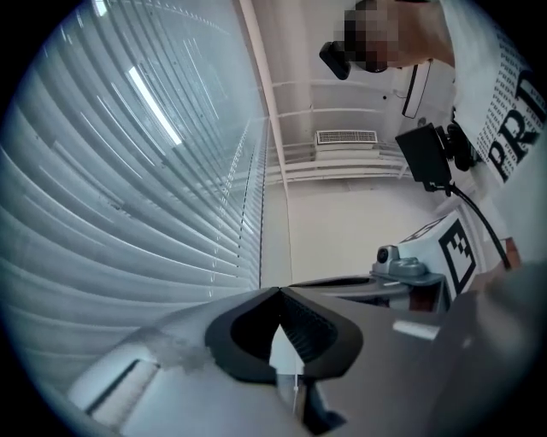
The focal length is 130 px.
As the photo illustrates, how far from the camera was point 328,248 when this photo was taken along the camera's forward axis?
5.641 ft

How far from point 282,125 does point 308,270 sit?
2322 millimetres

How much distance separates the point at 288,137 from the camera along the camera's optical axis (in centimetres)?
207.5

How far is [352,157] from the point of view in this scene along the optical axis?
1858mm

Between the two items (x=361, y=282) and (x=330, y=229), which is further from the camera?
(x=330, y=229)

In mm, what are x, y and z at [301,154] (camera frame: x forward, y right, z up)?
(2262, 468, 1220)

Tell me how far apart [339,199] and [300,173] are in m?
0.797

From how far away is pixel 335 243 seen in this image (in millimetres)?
1734

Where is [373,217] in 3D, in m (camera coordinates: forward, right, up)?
(1.797, 1.574, 0.034)

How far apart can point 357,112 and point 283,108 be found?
1.236 metres

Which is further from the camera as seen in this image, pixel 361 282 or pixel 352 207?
pixel 352 207

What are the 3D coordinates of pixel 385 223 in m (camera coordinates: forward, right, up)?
(1.710, 1.758, -0.062)

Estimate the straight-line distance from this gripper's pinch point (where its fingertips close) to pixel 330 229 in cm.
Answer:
191.6

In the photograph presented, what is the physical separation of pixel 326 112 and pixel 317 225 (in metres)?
1.852

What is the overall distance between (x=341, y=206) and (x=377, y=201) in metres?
0.691

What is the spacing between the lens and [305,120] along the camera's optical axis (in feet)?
5.895

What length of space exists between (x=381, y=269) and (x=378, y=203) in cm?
242.7

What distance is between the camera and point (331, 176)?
76.99 inches

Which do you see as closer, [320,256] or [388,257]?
[388,257]

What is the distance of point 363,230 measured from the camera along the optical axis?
1.740 metres

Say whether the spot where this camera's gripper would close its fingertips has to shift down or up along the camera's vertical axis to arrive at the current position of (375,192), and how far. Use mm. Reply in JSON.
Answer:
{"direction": "up", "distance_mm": 543}

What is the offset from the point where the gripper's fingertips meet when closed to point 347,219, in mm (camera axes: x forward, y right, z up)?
(1758, 1100, 46)

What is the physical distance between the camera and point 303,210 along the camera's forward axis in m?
2.058

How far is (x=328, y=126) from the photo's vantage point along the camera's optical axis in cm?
183.9
